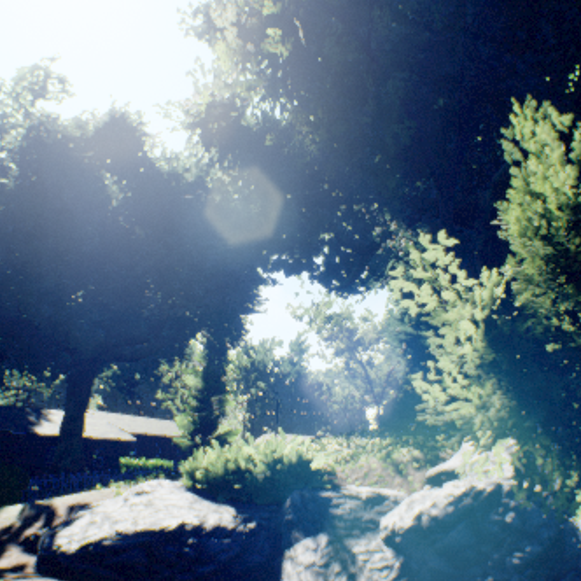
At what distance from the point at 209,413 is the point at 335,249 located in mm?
45130

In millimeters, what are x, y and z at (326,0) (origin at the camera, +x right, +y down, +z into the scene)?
(1431, -11491, 21912)

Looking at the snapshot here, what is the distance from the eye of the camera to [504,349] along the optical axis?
4170 millimetres

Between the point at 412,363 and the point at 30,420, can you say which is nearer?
the point at 412,363

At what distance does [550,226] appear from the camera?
4.20m

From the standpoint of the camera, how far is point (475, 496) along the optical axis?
7726 mm

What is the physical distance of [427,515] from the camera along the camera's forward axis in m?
8.00

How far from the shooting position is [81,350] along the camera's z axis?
41652 millimetres

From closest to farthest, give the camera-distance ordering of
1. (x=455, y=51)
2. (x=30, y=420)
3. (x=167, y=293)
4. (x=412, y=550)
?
(x=412, y=550), (x=455, y=51), (x=167, y=293), (x=30, y=420)

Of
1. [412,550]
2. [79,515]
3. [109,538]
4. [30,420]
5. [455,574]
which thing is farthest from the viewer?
[30,420]

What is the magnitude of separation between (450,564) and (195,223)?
96.8 ft

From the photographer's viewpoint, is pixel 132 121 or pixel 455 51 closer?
pixel 455 51

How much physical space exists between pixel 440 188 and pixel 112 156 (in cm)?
2431

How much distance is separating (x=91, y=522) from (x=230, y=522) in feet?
8.54

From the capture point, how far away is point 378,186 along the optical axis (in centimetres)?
2376

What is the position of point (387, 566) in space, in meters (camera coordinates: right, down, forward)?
(1.35, 3.81, 7.85)

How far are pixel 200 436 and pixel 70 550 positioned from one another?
64.5m

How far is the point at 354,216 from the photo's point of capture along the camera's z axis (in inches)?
951

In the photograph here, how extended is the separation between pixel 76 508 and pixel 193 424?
61705mm

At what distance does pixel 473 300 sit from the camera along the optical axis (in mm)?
4518

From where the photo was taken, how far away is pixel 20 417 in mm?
45477

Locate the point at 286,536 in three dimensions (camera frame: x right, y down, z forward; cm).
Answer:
(-6, 379, 875)

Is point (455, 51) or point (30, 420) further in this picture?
point (30, 420)
